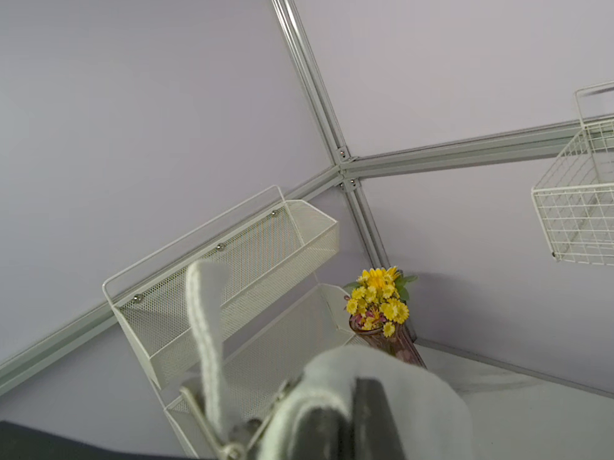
the buckle at 227,439 observed depth (centimeters) = 9.4
the buckle at 227,439 to pixel 46,144 straight line (centimeters) = 64.3
estimated 3D distance, pixel 96,125 to pixel 485,326 (centimeters) = 74.3
pixel 314,299 distance to camera (centimeters) = 83.4
estimated depth of pixel 512,126 (centimeters) = 56.0
